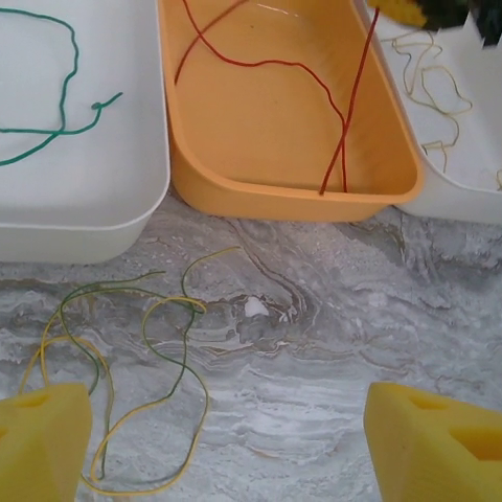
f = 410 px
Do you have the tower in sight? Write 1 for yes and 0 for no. 0
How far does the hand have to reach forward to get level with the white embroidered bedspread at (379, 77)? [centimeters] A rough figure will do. not visible
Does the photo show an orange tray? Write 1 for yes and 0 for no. 1
